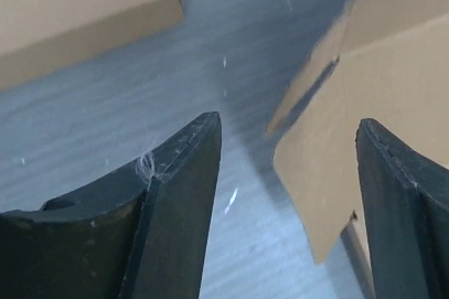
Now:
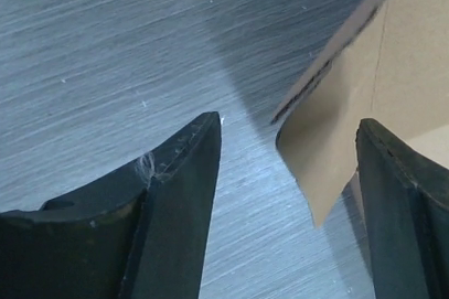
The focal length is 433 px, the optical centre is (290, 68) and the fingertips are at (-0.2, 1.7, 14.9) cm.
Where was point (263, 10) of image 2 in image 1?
[267, 99]
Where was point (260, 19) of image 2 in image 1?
[266, 106]
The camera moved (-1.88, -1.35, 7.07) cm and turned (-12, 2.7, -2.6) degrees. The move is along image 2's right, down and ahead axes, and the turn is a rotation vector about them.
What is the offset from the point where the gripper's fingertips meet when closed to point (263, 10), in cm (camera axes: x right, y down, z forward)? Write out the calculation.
In image 1: (267, 99)
Lens distortion: small
Corrected for the turn = (267, 99) rotated by (12, -2.7, 2.6) degrees = (247, 6)
Parallax in x = 247 - 263 = -16 px
Pixels from centre = 247 - 290 = -43 px
Depth = (focal length * move right - pixels from centre * move ahead) / parallax = (433 * (-1.88) - (-43) * 7.07) / (-16) = (-814.04 - (-304.01)) / (-16) = -510.03 / (-16) = 31.9 cm
Right of the camera = (x - centre x) * depth / focal length = (263 - 290) * 31.9 / 433 = -2.0 cm
Down from the camera = (y - centre y) * depth / focal length = (10 - 68) * 31.9 / 433 = -4.3 cm
From the fingertips = (right, down, depth) - fingertips = (-2.0, -4.3, 31.9) - (-0.2, 1.7, 14.9) = (-1.8, -6.0, 17.0) cm
Would the fingertips close on that exact spot? no
